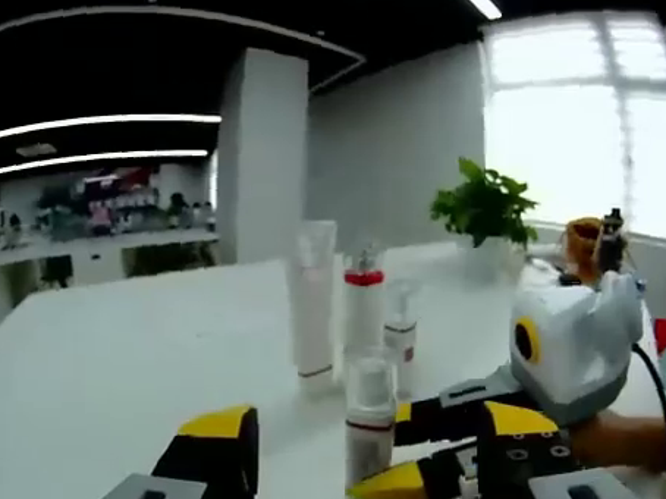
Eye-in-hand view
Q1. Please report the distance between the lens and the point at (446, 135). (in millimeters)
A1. approx. 2510 mm

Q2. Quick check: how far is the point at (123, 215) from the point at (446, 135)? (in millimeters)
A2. approx. 4626 mm

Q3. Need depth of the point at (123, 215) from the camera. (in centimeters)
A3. approx. 410.8 cm

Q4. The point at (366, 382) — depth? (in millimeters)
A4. approx. 157 mm

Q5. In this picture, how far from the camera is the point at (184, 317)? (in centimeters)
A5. approx. 54.4 cm

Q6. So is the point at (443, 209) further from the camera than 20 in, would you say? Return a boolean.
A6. true

